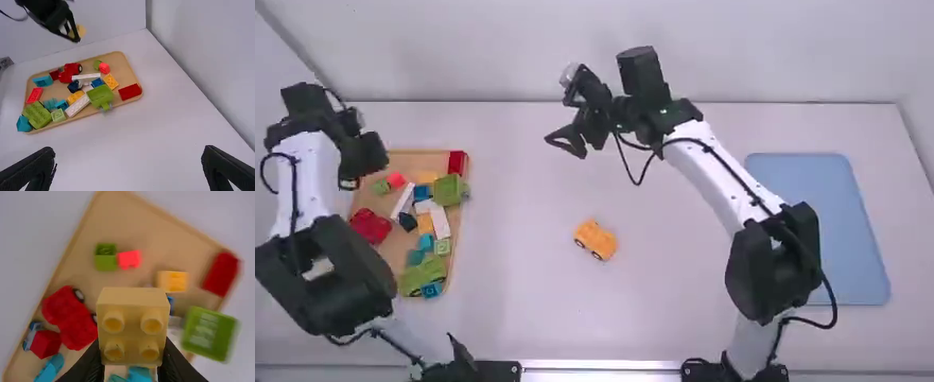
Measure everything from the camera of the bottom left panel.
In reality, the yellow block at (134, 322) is 3.1 cm wide.
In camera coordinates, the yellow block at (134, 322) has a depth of 6.7 cm.
